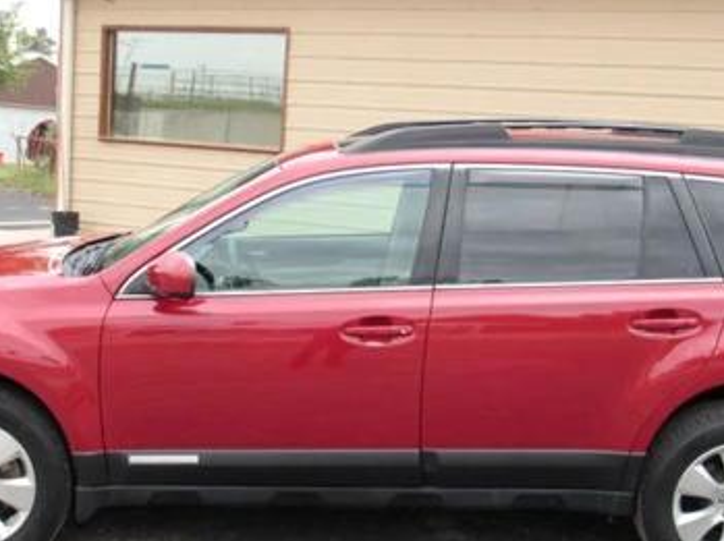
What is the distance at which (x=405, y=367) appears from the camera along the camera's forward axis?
3.75m

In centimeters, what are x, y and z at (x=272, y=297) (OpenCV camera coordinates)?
(-32, 10, 380)

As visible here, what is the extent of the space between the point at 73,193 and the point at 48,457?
7.15 metres

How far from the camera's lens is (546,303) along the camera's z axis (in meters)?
3.78

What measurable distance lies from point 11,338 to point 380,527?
1.71m

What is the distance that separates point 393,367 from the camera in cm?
375

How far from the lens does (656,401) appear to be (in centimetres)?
378

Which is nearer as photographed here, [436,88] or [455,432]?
[455,432]

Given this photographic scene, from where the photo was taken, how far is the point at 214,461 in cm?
379

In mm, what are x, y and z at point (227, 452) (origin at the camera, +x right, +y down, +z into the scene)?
(-492, 667, 3790)

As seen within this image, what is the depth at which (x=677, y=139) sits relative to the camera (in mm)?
4219

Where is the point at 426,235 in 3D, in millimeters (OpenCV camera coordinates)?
(239, -130, 3885)

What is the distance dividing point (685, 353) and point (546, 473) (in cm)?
67

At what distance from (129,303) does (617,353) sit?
1773mm

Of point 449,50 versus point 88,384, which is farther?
point 449,50

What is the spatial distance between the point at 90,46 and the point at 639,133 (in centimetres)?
729

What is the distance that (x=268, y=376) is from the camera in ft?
12.3

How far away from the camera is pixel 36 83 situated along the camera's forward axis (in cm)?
4620

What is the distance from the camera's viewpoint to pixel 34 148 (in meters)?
34.8

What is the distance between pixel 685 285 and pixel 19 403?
2.47 meters
